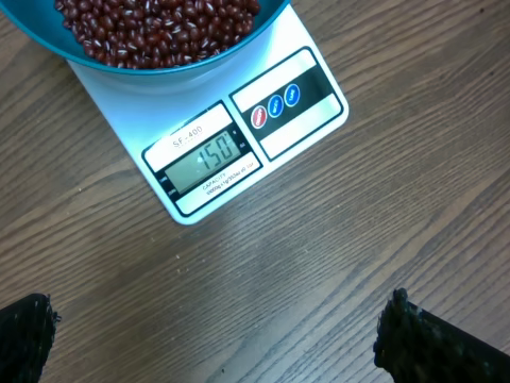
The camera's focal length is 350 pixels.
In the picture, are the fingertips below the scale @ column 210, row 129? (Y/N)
Y

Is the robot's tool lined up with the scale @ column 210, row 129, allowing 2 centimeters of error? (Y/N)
Y

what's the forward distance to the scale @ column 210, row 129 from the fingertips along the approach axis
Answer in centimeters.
About 16.7 centimeters

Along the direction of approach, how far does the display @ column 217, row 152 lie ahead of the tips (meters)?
About 0.164 meters

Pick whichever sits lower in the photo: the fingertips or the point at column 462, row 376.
The point at column 462, row 376

